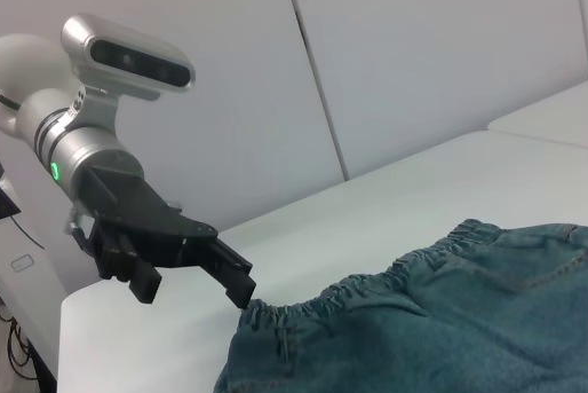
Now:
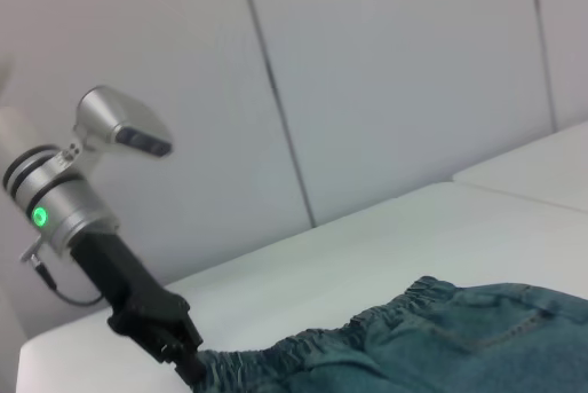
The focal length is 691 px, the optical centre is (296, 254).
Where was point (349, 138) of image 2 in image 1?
[385, 89]
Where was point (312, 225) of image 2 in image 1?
[346, 178]
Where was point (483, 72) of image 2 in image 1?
[523, 20]
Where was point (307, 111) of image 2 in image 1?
[342, 62]
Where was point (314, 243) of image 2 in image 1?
[349, 196]
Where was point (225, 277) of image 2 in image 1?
[261, 230]
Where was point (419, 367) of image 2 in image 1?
[462, 306]
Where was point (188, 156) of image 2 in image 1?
[223, 108]
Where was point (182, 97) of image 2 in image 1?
[217, 48]
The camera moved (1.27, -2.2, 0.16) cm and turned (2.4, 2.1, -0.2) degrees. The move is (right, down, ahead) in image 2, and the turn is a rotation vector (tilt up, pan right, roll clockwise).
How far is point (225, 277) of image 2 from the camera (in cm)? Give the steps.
In image 1: (261, 230)
Lens distortion: small
Without the rotation = (261, 230) rotated by (-2.4, -2.1, 0.2) degrees = (236, 259)
Disparity in y = 259 - 277 = -18 px
Pixels from centre = 259 - 254 = 5 px
Depth = (focal length * move down - pixels from centre * move ahead) / disparity = (691 * (-2.2) - 5 * 0.16) / (-18) = (-1520.2 - 0.8) / (-18) = -1521 / (-18) = 84.5 cm
